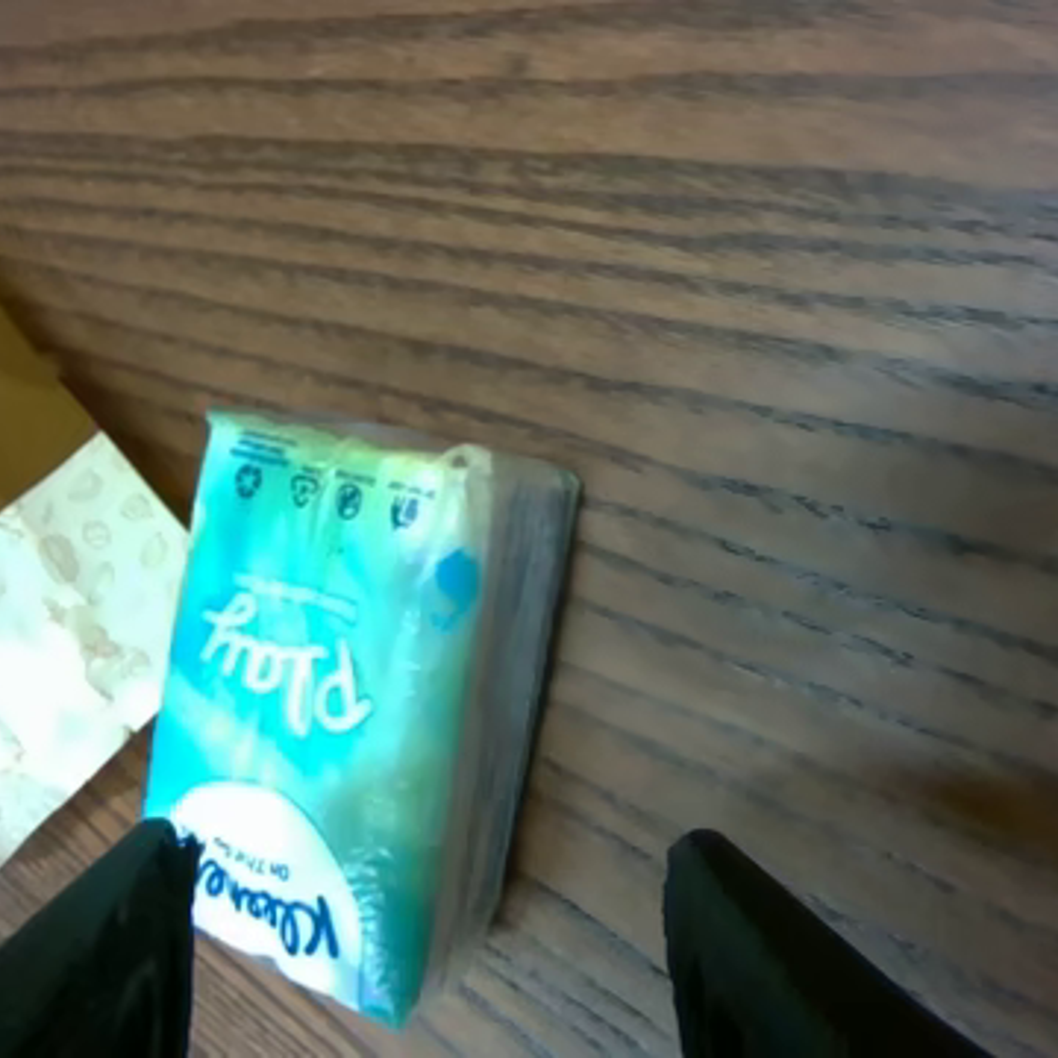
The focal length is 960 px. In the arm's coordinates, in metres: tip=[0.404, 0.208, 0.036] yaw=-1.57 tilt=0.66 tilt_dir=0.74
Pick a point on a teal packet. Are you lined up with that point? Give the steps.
Teal packet: pixel (377, 539)
Spot straight below the gripper: (601, 783)
Error right in the picture ≈ -0.019 m
Error up in the picture ≈ 0.033 m
Picture right, in the arm's axes = (cos(yaw), sin(yaw)) = (cos(-1.57), sin(-1.57)) = (0.001, -1.000)
Picture up, in the arm's axes = (-sin(yaw), cos(yaw)) = (1.000, 0.001)
Move = error right · picture right + error up · picture up = -0.019 · (0.001, -1.000) + 0.033 · (1.000, 0.001) = (0.033, 0.019) m
Goal = tip + move = (0.404, 0.208) + (0.033, 0.019) = (0.437, 0.227) m
Length of the move = √(0.033² + 0.019²) = 0.038 m
Lined up (within 0.02 m)? 0.038 ≥ 0.02, so no
